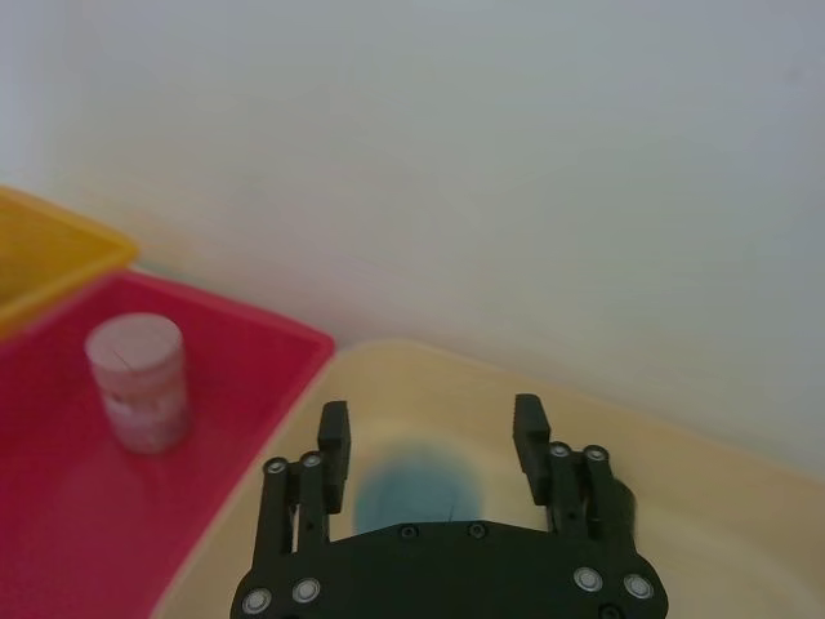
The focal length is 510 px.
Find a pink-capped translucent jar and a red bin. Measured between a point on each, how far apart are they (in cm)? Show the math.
Pink-capped translucent jar: pixel (139, 382), depth ≈ 28.1 cm
Red bin: pixel (79, 515), depth ≈ 28.6 cm
Difference across the image ≈ 8.6 cm
Depth difference = 28.6 - 28.1 = 0.5 cm
Straight-line distance = √(difference across the image² + depth difference²) = √(8.6² + 0.5²) = 8.6 cm
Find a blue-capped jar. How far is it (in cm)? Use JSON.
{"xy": [413, 488], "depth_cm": 33.8}
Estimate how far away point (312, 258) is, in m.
0.407
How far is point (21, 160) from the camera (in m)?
0.468
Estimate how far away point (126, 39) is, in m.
0.357
